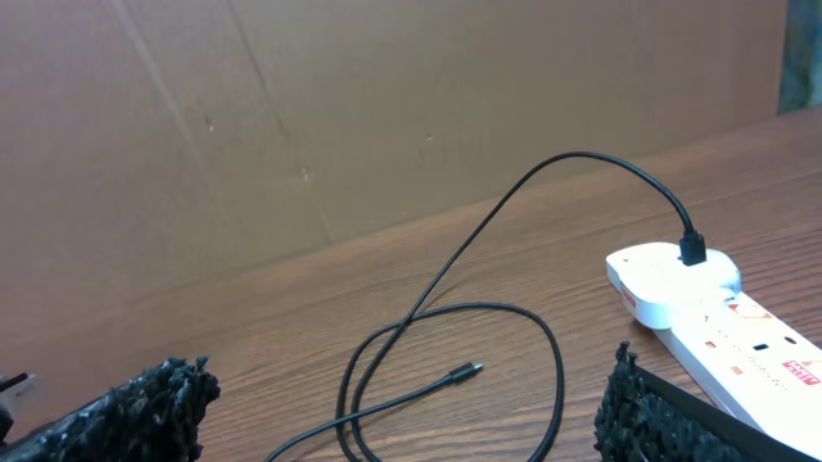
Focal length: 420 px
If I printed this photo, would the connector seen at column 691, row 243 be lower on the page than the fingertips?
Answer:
No.
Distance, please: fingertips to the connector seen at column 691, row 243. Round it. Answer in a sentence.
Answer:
Distance from the claw tips to the connector seen at column 691, row 243 is estimated at 26 cm.
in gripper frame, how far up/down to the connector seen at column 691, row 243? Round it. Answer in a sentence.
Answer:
The up/down offset of the connector seen at column 691, row 243 from the tool axis, in the gripper frame, is 5 cm down.
